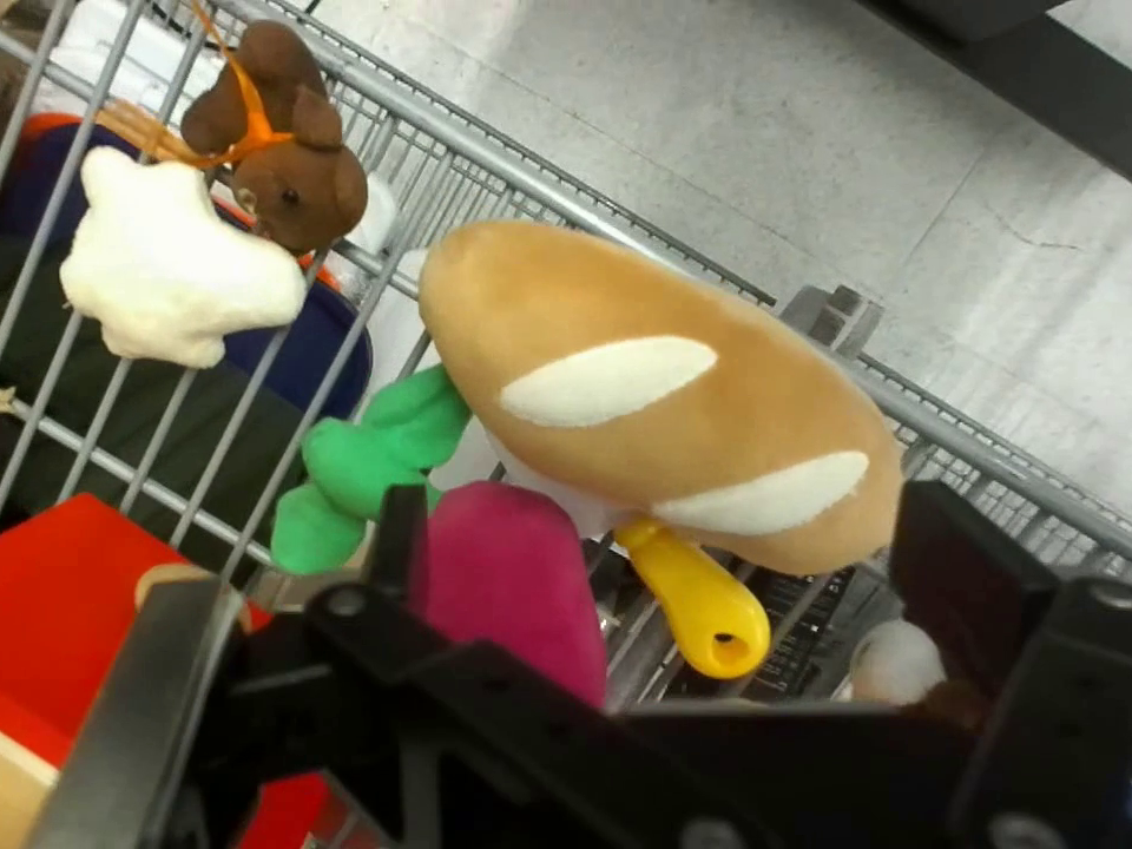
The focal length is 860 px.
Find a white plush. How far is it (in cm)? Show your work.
Pixel: (184, 281)
Edge pixels: (73, 243), (304, 291)
Size in the image = √((304 − 73)² + (291 − 243)²) = 236 px
Physical size ≈ 6.3 cm
Depth = focal length × physical size ÷ size in the image = 860 × 6.3 ÷ 236 = 23.0 cm
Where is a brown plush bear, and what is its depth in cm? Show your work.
Pixel: (262, 125)
Edge pixels: (227, 67), (339, 236)
Size in the image = √((339 − 227)² + (236 − 67)²) = 203 px
Physical size ≈ 5.2 cm
Depth = focal length × physical size ÷ size in the image = 860 × 5.2 ÷ 203 = 22.0 cm
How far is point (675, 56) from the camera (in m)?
0.910
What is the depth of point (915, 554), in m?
0.154
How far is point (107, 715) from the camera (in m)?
0.092
